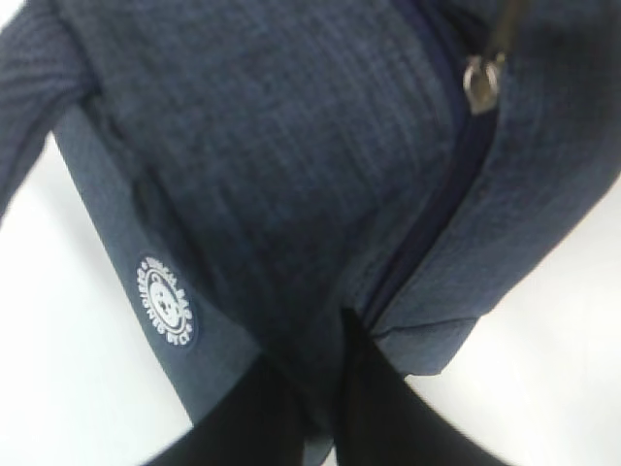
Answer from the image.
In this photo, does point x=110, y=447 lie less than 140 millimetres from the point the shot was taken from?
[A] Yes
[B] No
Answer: B
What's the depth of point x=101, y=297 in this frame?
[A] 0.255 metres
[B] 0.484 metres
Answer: A
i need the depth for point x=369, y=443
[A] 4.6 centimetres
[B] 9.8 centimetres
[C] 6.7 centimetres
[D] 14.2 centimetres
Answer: C
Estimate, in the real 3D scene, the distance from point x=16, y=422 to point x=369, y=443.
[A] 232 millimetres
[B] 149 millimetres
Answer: A
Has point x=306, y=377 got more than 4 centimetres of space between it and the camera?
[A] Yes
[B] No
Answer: A
